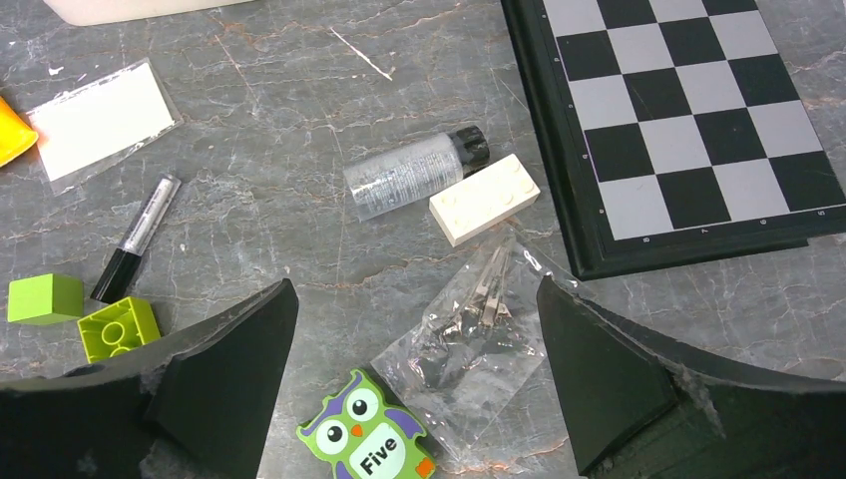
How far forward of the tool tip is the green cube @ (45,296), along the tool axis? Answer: About 0.051 m
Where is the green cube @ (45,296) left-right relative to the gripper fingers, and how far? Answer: Left 0.218 m
